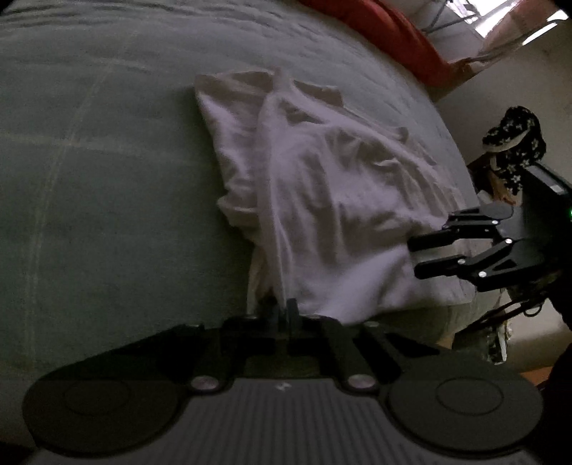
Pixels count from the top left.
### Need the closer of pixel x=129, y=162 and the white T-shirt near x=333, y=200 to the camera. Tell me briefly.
Pixel x=129, y=162.

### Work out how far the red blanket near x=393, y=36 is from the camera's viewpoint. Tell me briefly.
Maybe 57.1 cm.

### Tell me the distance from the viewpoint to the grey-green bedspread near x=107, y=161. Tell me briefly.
Maybe 13.4 cm.

